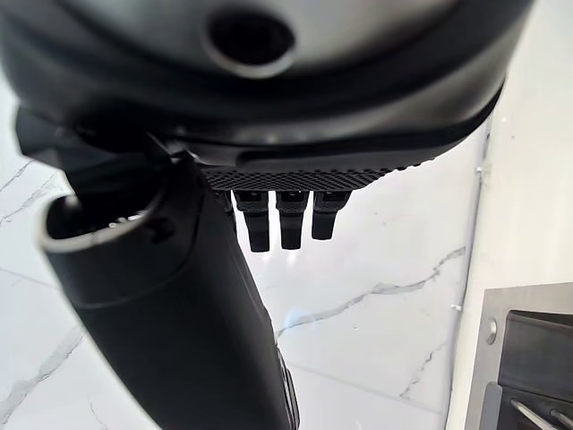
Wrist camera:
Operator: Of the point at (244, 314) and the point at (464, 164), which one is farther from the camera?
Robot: The point at (464, 164).
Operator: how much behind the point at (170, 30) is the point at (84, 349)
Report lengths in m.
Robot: 0.388 meters.
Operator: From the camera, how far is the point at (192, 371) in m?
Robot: 0.062 meters.
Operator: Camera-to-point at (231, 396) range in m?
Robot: 0.069 meters.
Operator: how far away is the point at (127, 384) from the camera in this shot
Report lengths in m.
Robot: 0.059 meters.
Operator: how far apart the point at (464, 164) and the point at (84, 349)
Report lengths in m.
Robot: 0.663 meters.
